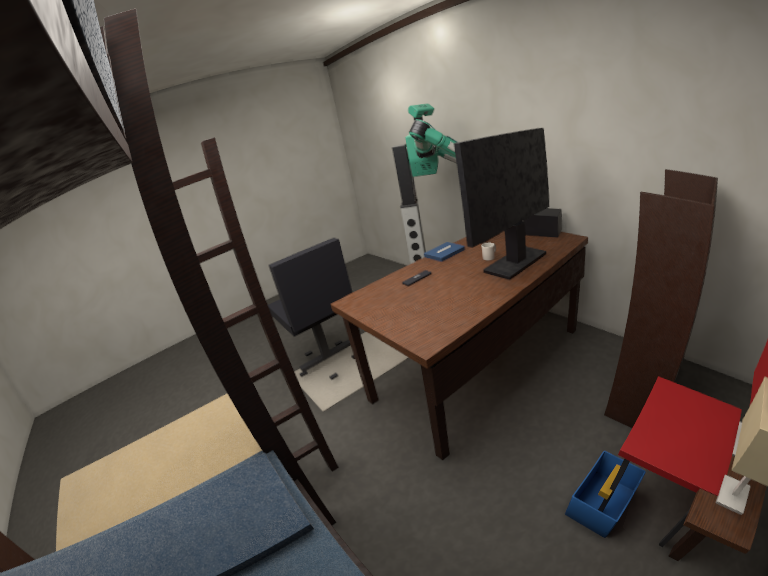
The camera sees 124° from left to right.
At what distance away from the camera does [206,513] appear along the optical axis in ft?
2.817

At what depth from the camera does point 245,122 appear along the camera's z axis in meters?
3.286

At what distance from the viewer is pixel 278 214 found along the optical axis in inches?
150.04

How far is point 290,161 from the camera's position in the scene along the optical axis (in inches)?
146.53

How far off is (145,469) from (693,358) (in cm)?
336.5

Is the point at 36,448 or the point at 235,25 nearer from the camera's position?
the point at 235,25

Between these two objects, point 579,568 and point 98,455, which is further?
point 98,455

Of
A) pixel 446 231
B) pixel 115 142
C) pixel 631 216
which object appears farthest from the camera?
pixel 446 231

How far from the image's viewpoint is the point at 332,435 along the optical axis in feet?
6.529

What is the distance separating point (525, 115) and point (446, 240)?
58.72 inches

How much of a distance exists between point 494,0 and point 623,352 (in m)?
2.368

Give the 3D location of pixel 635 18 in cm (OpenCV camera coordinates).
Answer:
(139.2, -149.1, 119.0)

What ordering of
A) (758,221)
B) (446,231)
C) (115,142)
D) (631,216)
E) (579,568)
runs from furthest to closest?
1. (446,231)
2. (631,216)
3. (758,221)
4. (579,568)
5. (115,142)

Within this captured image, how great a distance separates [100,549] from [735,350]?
10.849ft

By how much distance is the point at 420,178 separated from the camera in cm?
327.0

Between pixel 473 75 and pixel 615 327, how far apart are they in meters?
2.150

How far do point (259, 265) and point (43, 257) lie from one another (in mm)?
2455

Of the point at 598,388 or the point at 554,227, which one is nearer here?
the point at 598,388

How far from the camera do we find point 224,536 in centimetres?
78.3

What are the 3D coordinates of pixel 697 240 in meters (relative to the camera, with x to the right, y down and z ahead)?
(1.195, -0.181, 0.965)

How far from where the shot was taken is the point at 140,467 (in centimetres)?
137.0

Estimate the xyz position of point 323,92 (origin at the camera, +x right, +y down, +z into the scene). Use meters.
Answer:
(-0.715, -2.310, 3.699)

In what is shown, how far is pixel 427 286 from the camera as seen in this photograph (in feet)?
6.129
